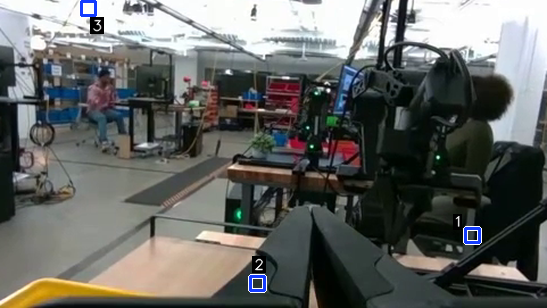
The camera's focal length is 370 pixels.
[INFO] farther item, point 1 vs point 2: point 1
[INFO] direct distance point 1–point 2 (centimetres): 209
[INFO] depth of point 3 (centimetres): 542
